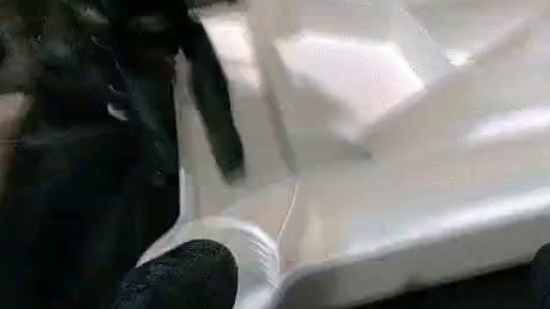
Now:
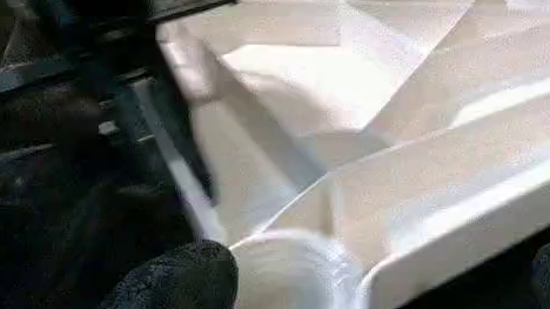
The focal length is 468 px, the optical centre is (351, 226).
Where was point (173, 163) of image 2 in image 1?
moved
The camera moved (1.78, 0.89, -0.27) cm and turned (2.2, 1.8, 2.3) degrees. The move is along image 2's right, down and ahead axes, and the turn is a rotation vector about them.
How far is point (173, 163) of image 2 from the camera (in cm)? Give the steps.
Same point in image 1: it moved, so can't triangulate
Depth by eye ≈ 24.8 cm
